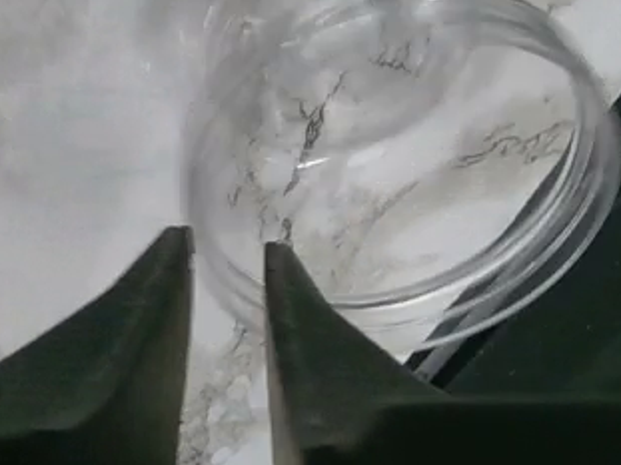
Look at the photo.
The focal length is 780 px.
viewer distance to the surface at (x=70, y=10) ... 0.182 m
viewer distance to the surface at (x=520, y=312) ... 0.287 m
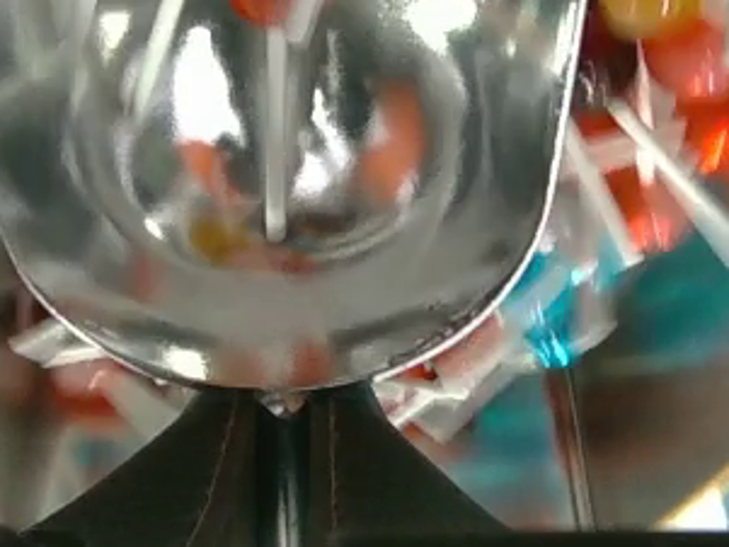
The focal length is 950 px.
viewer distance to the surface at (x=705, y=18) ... 0.112 m
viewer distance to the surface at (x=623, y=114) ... 0.130 m
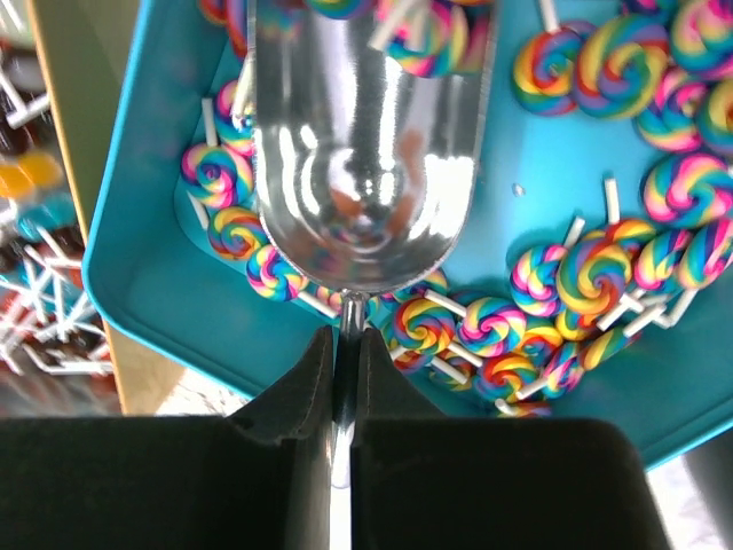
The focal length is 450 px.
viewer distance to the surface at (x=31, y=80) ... 0.151 m
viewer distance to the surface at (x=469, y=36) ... 0.119 m
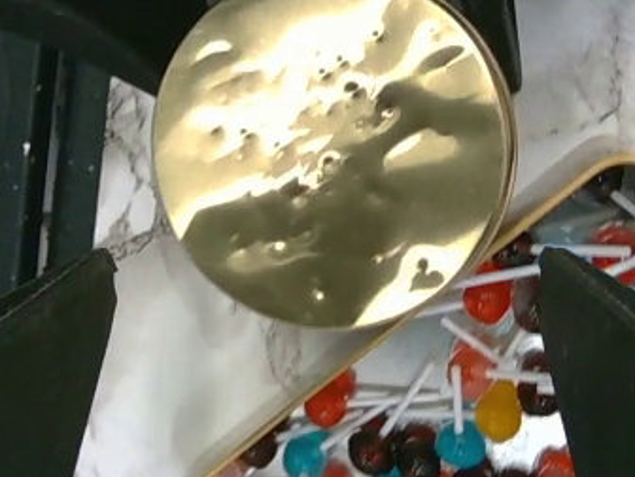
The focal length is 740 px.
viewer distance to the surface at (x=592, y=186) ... 0.198 m
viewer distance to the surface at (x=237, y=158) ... 0.168 m
